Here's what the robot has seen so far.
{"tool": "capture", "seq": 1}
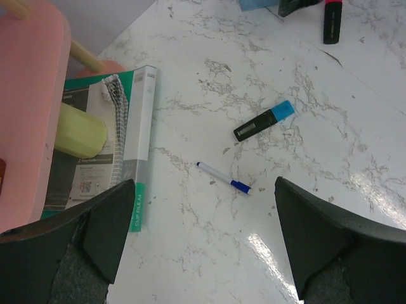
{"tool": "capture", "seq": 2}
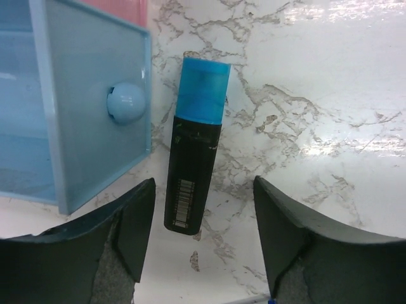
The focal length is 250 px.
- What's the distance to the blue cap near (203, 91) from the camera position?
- 131 mm.
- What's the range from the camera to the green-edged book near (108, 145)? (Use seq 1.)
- 462 mm.
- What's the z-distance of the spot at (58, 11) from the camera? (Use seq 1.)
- 363 mm.
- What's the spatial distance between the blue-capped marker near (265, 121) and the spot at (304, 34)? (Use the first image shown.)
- 182 mm.
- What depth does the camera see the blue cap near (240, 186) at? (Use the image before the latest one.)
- 408 mm.
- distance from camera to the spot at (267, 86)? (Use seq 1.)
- 446 mm.
